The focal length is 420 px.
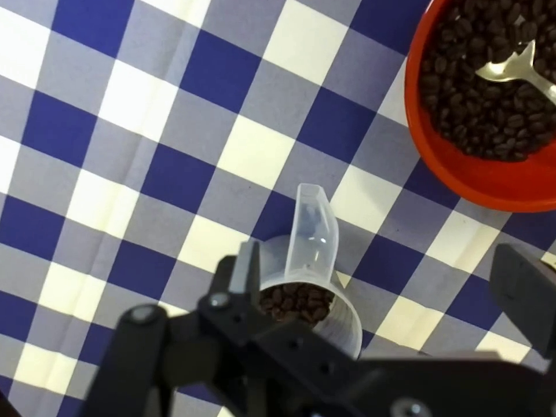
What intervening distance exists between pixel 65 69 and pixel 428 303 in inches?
12.51

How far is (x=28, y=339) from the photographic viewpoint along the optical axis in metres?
0.358

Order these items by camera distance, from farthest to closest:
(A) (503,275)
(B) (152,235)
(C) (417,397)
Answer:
(B) (152,235), (A) (503,275), (C) (417,397)

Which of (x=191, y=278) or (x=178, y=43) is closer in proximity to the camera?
(x=178, y=43)

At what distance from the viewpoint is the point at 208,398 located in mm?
380

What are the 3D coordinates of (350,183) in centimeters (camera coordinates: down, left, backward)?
(-1.8, -5.3, -30.9)

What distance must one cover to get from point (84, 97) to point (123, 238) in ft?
0.345

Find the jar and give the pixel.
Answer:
(350,330)

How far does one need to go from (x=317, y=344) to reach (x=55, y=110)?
0.274 metres

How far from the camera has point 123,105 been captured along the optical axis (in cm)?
29.1

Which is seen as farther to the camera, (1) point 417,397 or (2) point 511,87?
(2) point 511,87

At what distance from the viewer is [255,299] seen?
125 millimetres

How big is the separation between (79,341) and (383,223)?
0.878 ft

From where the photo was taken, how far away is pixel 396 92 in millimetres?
286

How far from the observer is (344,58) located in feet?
0.915

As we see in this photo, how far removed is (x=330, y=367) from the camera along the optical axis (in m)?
0.084

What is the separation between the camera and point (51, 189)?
313 mm

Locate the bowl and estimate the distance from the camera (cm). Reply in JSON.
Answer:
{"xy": [502, 187], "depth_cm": 26.9}

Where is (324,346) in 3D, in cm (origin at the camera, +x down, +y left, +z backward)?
(2.9, -1.0, -9.1)
